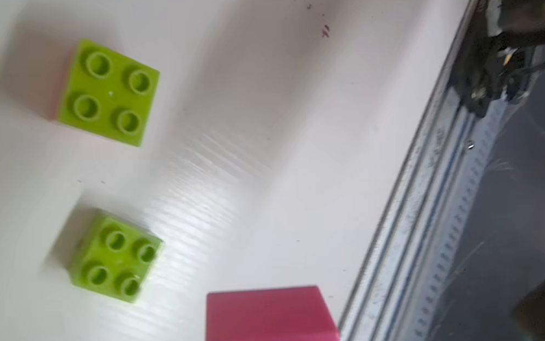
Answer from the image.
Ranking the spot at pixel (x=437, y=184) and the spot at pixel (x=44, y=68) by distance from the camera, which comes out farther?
The spot at pixel (x=437, y=184) is farther.
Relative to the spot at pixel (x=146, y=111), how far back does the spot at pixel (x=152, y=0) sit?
About 1.3 inches.
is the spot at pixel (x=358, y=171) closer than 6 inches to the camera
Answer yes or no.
No.
